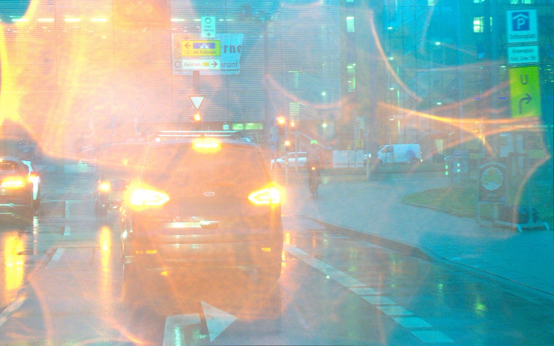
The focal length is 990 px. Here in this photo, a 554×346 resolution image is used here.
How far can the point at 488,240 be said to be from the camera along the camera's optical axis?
1706 cm

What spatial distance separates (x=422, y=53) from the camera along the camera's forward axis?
56.4 feet

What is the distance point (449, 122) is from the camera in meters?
17.2

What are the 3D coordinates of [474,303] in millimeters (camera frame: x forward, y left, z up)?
(16901, -3406, -2270)

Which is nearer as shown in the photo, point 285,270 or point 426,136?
point 285,270

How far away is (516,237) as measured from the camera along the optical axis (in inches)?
669

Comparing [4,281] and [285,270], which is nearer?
[285,270]

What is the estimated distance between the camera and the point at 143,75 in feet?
131

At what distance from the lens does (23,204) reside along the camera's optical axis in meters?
22.6

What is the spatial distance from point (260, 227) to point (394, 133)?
707cm

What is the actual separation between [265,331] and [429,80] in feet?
26.0

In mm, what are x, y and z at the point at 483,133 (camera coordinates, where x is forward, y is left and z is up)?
(17126, -3604, 629)

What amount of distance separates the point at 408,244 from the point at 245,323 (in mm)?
7085

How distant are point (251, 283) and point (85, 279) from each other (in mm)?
1758

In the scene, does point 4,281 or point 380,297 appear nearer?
point 380,297

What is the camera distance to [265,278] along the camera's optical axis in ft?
35.1

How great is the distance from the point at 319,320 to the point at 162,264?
5.84 feet

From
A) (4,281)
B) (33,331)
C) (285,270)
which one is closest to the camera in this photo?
(33,331)

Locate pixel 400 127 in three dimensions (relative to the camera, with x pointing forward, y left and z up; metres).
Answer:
(17.26, -2.20, 0.74)

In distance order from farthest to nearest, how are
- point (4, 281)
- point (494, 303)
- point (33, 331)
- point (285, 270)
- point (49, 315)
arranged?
point (4, 281)
point (494, 303)
point (285, 270)
point (49, 315)
point (33, 331)

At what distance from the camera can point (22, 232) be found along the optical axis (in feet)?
73.7

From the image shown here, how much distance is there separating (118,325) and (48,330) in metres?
1.50

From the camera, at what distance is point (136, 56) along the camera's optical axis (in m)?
40.1
